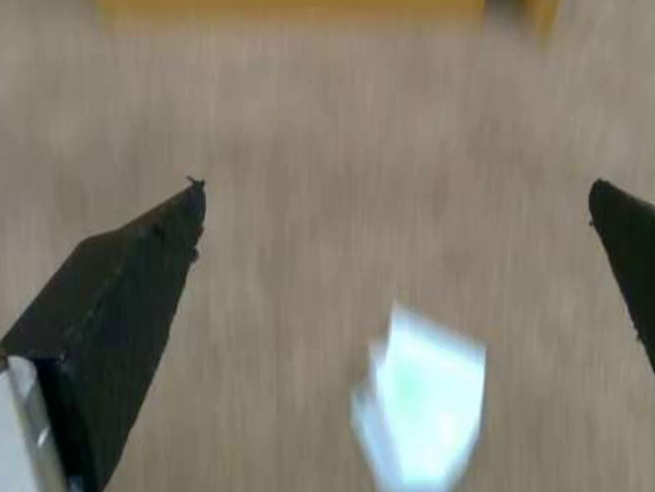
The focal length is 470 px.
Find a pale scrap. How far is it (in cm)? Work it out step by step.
Position in the image: (419, 401)
Edge pixels: (355, 390), (477, 439)
Size in the image = sqrt((477 - 355)^2 + (439 - 390)^2) = 131 px
Actual size ≈ 10.1 cm
Distance from the camera = focal length * actual size / size in the image = 470 * 10.1 / 131 = 36.2 cm
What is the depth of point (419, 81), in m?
0.626
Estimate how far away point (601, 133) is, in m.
0.613
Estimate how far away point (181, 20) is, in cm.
63.9
